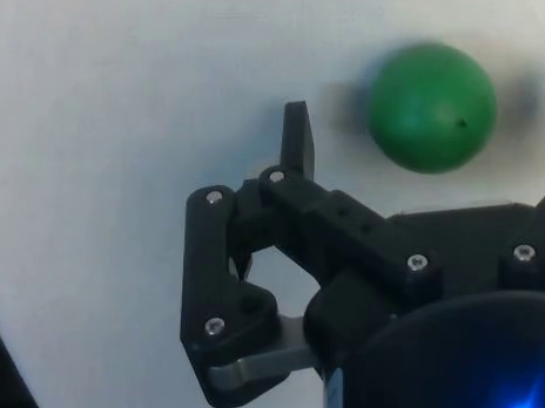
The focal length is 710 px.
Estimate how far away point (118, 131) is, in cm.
27.6
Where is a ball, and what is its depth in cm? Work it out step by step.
Position in the image: (430, 108)
Edge pixels: (390, 159), (472, 57)
Apparent size = √((472 − 390)² + (159 − 57)²) = 131 px
Real size ≈ 4.2 cm
Depth = focal length × real size / apparent size = 710 × 4.2 / 131 = 22.8 cm
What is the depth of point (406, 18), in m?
0.248
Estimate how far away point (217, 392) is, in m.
0.149
